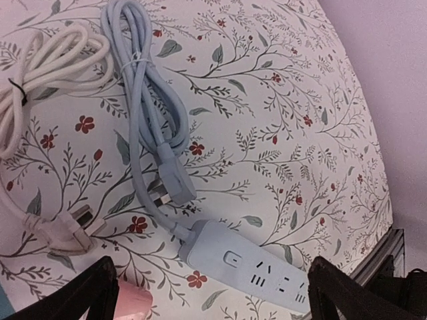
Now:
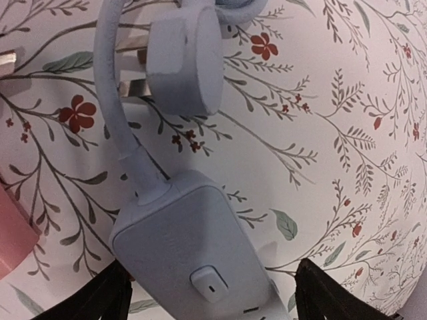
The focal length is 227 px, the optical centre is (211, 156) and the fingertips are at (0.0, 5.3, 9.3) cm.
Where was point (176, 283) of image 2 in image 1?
[219, 265]
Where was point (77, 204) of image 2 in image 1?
[158, 263]
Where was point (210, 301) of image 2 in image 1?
[237, 267]
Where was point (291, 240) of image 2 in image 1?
[261, 226]
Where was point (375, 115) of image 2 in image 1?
[271, 137]
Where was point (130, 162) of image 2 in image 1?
[174, 231]
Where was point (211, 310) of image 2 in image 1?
[240, 271]
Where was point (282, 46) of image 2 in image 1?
[204, 142]
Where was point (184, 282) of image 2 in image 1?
[222, 263]
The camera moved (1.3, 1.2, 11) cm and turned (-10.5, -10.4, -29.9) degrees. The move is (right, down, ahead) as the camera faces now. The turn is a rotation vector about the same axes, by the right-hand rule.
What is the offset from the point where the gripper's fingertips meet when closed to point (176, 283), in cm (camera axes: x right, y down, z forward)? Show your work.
Match in image 1: (219, 265)
Lens distortion: large, but it mostly cancels out here
With the camera's turn undone = (219, 265) rotated by (10.5, 10.4, 29.9) degrees = (215, 220)
Parallax in y = 220 - 283 = -63 px
Pixels from centre = 220 - 156 = 64 px
Depth = (focal length · move down - pixels from centre · move ahead) / parallax = (227 · 1.2 - 64 · 11) / (-63) = (272.4 - 704) / (-63) = -431.6 / (-63) = 6.9 cm
Right of the camera ≈ -1.2 cm
Down from the camera ≈ 4.3 cm
Offset = (right, down, depth) - fingertips = (-1.2, 4.3, 6.9) - (0.0, 5.3, 9.3) = (-1.2, -1.0, -2.4) cm
Would closing now pinch that exact spot? no
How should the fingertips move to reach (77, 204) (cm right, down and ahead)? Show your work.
Match in image 1: (158, 263)
Lens distortion: large, but it mostly cancels out here
With the camera's turn undone = (158, 263) rotated by (10.5, 10.4, 29.9) degrees = (169, 188)
Parallax in x = 169 - 77 = 92 px
Pixels from centre = 169 - 211 = -42 px
Depth = (focal length · move right - pixels from centre · move ahead) / parallax = (227 · 1.3 - (-42) · 11) / 92 = (295.1 - (-462)) / 92 = 757.1 / 92 = 8.2 cm
Right of the camera ≈ -5.6 cm
Down from the camera ≈ 2.0 cm
Offset = (right, down, depth) - fingertips = (-5.6, 2.0, 8.2) - (0.0, 5.3, 9.3) = (-5.6, -3.3, -1.1) cm
Would closing now pinch that exact spot? no
